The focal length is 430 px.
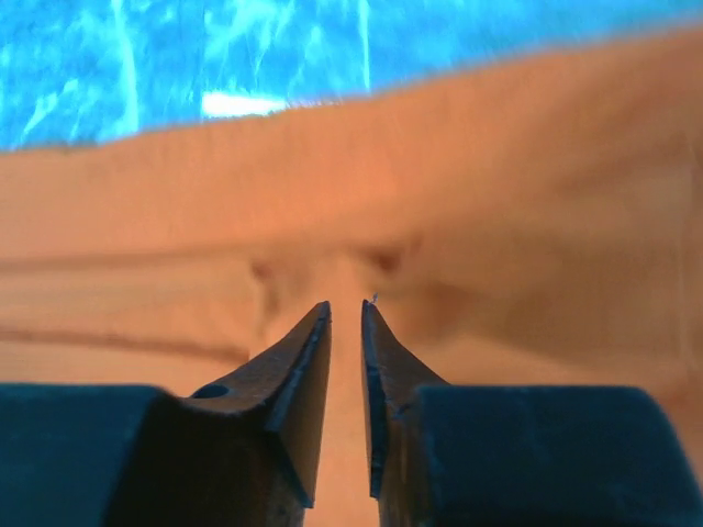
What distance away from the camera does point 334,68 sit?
16.5 cm

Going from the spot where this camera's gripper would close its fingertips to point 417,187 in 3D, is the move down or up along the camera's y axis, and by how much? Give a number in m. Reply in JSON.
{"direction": "up", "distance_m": 0.046}

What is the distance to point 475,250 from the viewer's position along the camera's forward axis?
159 mm

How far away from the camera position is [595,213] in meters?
0.148

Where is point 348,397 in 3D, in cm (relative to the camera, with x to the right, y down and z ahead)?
(-0.5, 6.4, 20.1)

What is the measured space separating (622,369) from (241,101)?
0.608 ft

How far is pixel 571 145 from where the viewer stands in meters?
0.144

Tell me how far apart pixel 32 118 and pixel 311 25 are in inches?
5.74

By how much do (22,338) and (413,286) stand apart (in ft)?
0.755

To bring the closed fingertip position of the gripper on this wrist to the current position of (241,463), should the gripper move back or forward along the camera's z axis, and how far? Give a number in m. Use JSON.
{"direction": "back", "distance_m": 0.096}

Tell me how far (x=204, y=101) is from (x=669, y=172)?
17.7cm

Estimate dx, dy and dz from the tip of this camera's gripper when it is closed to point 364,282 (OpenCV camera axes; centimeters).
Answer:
(0.7, -0.9, 3.3)

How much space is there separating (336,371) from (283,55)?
0.448 ft

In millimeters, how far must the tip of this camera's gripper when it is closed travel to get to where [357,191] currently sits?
51

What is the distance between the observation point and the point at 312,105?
168 millimetres

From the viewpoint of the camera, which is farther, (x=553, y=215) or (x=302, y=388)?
(x=553, y=215)

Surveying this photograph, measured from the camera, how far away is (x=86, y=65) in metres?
0.190

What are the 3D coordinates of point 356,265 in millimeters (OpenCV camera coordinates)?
(-2, 2, 181)

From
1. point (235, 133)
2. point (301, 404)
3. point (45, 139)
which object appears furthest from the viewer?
point (45, 139)

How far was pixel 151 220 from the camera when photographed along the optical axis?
7.98 inches

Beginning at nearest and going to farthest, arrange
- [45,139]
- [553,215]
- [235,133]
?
[553,215], [235,133], [45,139]

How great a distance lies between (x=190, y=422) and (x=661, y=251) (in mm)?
162

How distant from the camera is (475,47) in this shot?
0.151 metres

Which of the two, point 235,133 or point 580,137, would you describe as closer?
point 580,137

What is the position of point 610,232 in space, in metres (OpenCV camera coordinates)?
(0.087, -0.010, 0.149)

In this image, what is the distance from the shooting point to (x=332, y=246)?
0.182m

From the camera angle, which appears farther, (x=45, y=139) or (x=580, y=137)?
(x=45, y=139)
